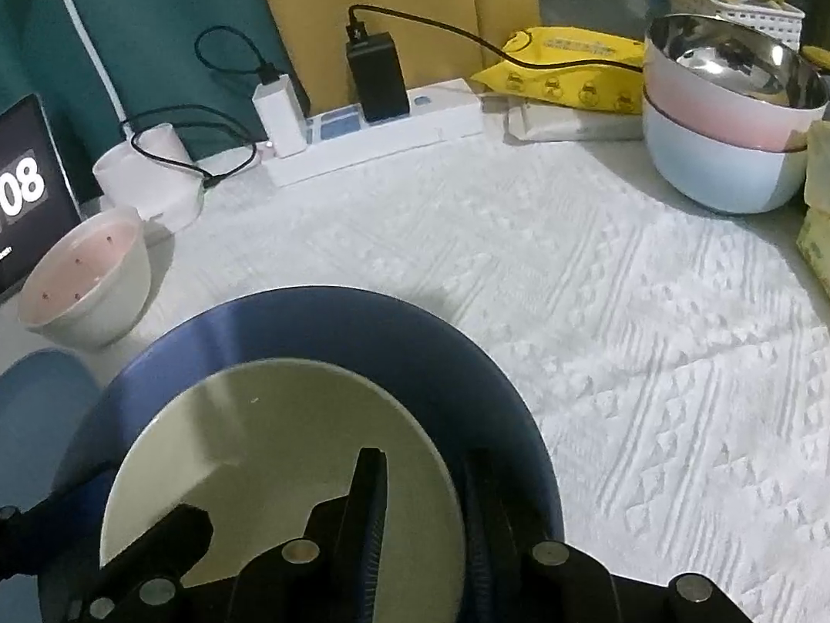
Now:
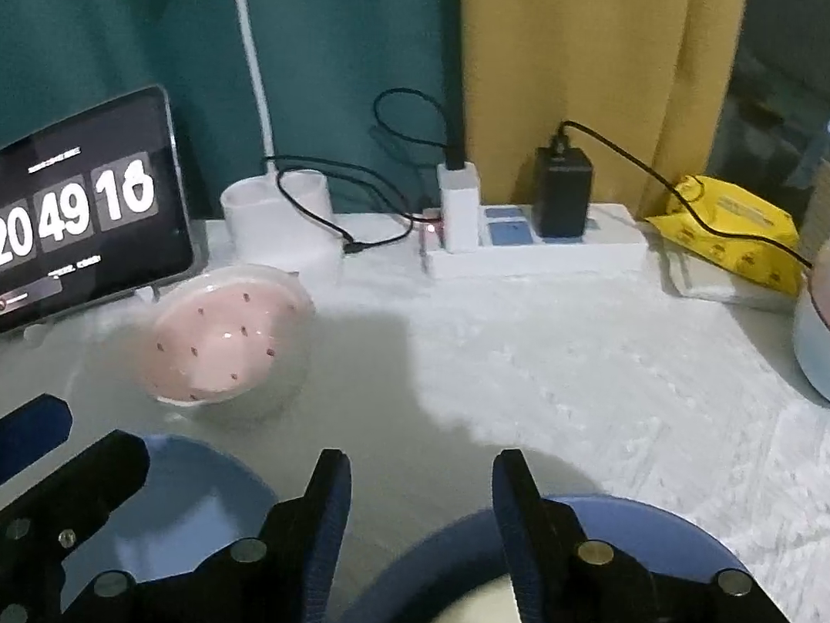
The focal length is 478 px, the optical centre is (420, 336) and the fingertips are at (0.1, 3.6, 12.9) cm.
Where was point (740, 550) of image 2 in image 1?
[592, 375]
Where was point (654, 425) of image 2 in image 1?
[481, 260]
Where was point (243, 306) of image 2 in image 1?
[107, 248]
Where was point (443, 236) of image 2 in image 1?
[274, 145]
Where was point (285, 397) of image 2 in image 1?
[140, 312]
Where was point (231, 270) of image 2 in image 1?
[93, 221]
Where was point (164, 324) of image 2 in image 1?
[47, 278]
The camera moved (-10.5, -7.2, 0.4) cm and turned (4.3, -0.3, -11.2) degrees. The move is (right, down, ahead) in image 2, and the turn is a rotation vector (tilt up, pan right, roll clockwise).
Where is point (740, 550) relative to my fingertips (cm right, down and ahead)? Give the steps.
Match in image 1: (592, 375)
Lens distortion: too large to triangulate
Depth by eye ≈ 20.5 cm
Right of the camera ≈ 18.1 cm
Down from the camera ≈ 12.1 cm
From the fingertips = (right, down, depth) - fingertips = (18.1, 12.1, 20.5) - (0.1, 3.6, 12.9) = (18.0, 8.5, 7.6) cm
If I closed now, would that point be between the fingertips? no
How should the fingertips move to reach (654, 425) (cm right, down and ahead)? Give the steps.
Match in image 1: (481, 260)
Lens distortion: too large to triangulate
Depth by eye ≈ 27.1 cm
Right of the camera ≈ 14.7 cm
Down from the camera ≈ 5.6 cm
From the fingertips = (right, down, depth) - fingertips = (14.7, 5.6, 27.1) - (0.1, 3.6, 12.9) = (14.6, 2.0, 14.2) cm
If I closed now, would that point be between the fingertips? no
